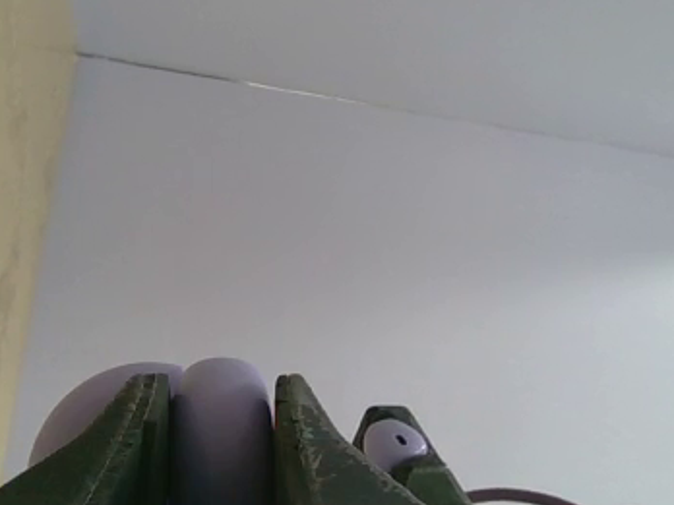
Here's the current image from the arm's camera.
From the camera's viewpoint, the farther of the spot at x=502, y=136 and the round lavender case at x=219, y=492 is the spot at x=502, y=136.
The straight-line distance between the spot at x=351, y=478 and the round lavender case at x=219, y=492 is 0.05 m.
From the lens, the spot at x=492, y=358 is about 0.90 m away.
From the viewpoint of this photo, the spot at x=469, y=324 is 0.90 m away.
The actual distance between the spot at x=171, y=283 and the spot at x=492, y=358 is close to 0.38 m.
